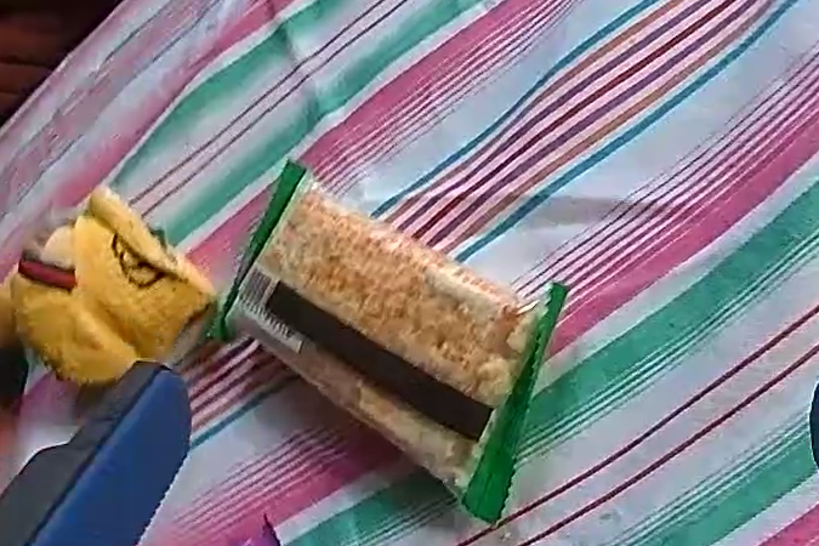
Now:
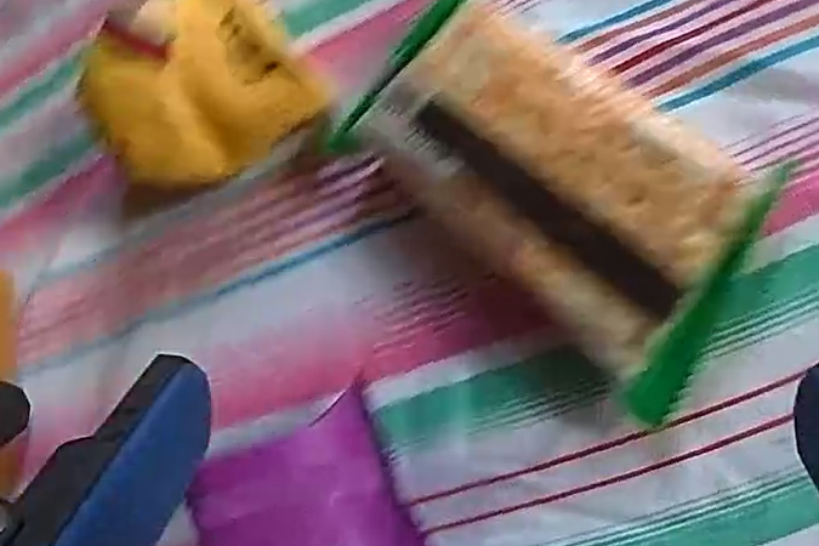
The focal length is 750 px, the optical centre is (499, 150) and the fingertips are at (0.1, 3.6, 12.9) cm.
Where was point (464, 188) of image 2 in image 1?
[310, 357]
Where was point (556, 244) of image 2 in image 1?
[383, 391]
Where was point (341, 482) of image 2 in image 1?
out of view
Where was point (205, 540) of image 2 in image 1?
out of view
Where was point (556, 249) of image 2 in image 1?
[384, 395]
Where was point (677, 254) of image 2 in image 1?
[480, 380]
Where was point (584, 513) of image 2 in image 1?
out of view
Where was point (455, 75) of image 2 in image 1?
[292, 262]
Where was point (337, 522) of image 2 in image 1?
out of view
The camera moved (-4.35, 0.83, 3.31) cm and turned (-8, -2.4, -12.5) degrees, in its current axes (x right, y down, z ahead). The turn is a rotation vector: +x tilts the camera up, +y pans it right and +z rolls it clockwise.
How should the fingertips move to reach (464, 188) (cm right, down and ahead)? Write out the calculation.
In image 1: (310, 357)
Lens distortion: too large to triangulate
Depth by eye ≈ 17.1 cm
Right of the camera = (x − centre x) × depth / focal length = (464 − 499) × 17.1 / 750 = -0.8 cm
Down from the camera = (y − centre y) × depth / focal length = (188 − 150) × 17.1 / 750 = 0.9 cm
From the fingertips = (right, down, depth) − fingertips = (-0.8, 0.9, 17.1) − (0.1, 3.6, 12.9) = (-0.9, -2.7, 4.2) cm
Would closing now pinch that exact spot? no
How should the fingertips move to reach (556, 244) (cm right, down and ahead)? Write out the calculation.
In image 1: (383, 391)
Lens distortion: small
Corrected for the turn = (383, 391) rotated by (8, 2.4, 12.5) degrees = (382, 253)
Shift in x = 382 − 556 = -174 px
Pixels from centre = 382 − 499 = -117 px
Depth = (focal length × move right − pixels from centre × move ahead) / shift = (750 × (-4.35) − (-117) × 3.31) / (-174) = (-3262.5 − (-387.27)) / (-174) = -2875.23 / (-174) = 16.5 cm
Right of the camera = (x − centre x) × depth / focal length = (556 − 499) × 16.5 / 750 = 1.3 cm
Down from the camera = (y − centre y) × depth / focal length = (244 − 150) × 16.5 / 750 = 2.1 cm
From the fingertips = (right, down, depth) − fingertips = (1.3, 2.1, 16.5) − (0.1, 3.6, 12.9) = (1.2, -1.5, 3.6) cm
Would closing now pinch that exact spot? no
